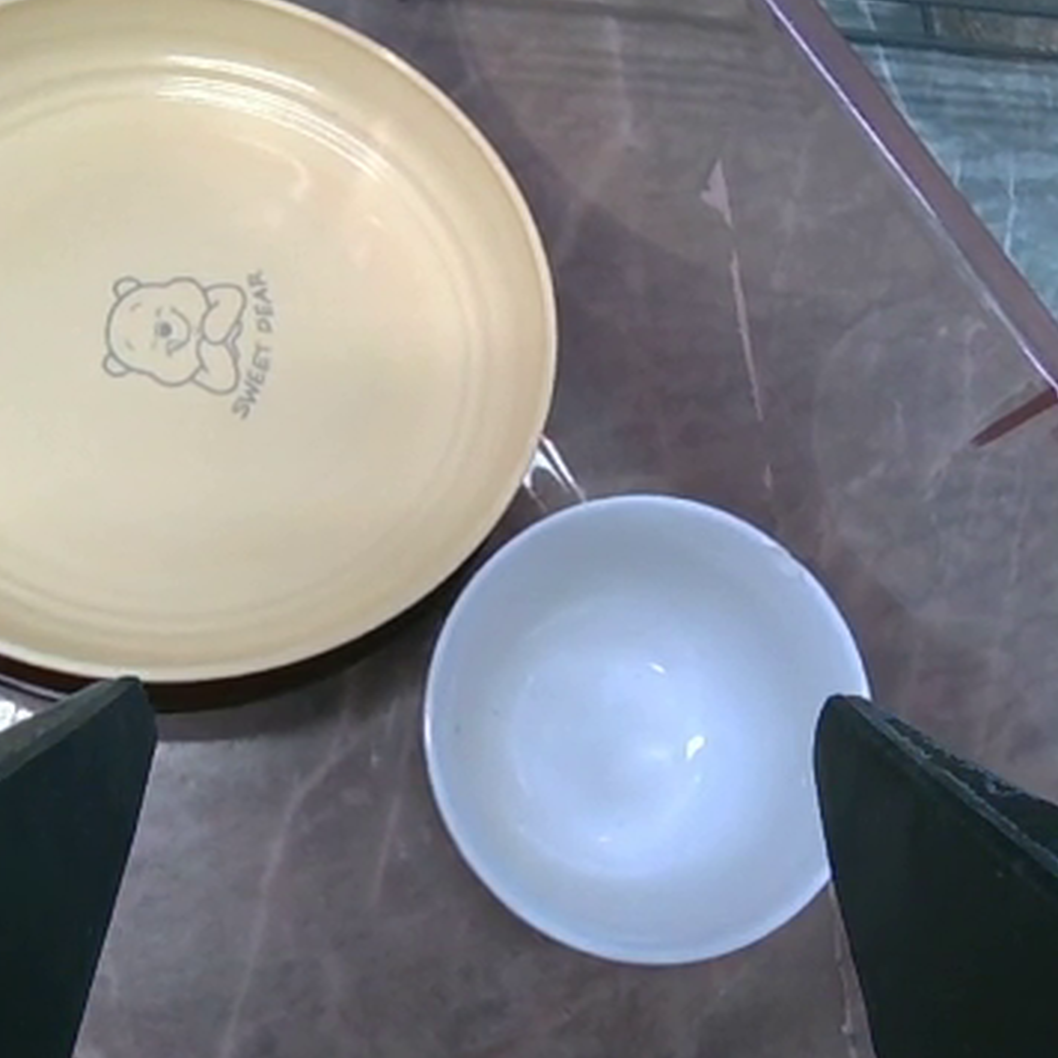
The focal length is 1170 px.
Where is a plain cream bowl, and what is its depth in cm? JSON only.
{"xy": [637, 661], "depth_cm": 32.9}
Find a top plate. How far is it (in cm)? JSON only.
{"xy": [150, 304], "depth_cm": 31.8}
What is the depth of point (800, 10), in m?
0.236
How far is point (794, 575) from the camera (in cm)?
30.6
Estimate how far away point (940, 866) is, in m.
0.104
